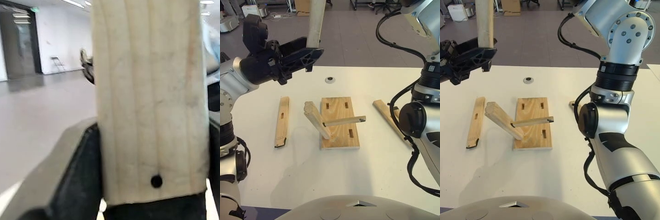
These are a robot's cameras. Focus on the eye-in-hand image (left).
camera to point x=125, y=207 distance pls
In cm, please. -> 7.9 centimeters.
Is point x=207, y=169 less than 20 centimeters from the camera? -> Yes.
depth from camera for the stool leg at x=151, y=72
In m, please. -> 0.074 meters.
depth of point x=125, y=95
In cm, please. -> 7.7 centimeters.
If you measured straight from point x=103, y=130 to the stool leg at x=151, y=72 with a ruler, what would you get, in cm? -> 2.9 centimeters.
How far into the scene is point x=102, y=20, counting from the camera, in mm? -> 75 millimeters.
